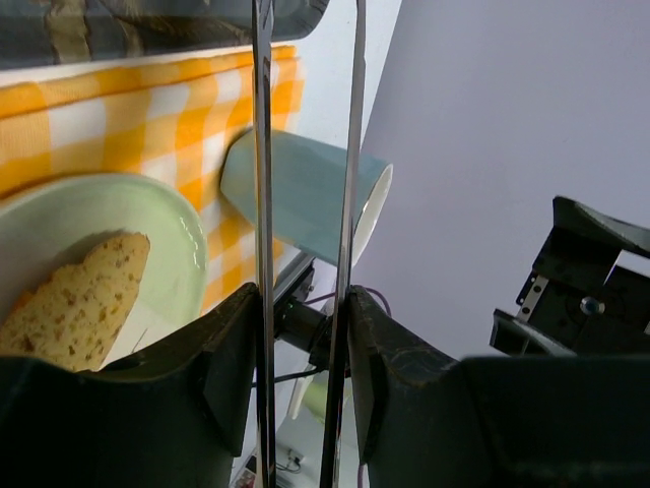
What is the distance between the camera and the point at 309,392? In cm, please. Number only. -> 103
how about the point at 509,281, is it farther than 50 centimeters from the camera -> yes
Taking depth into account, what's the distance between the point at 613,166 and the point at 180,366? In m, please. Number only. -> 0.71
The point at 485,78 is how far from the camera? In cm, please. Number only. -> 60
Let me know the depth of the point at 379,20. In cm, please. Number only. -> 48
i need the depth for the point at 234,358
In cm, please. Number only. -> 10
